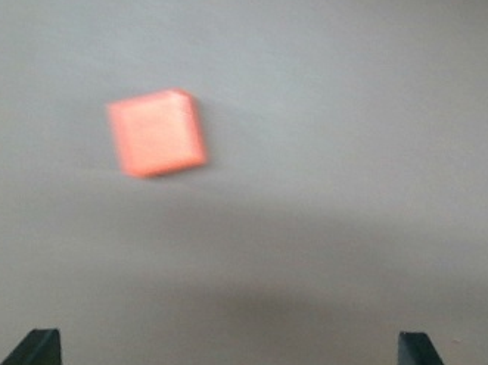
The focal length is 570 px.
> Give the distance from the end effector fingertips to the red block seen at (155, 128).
23.4 centimeters
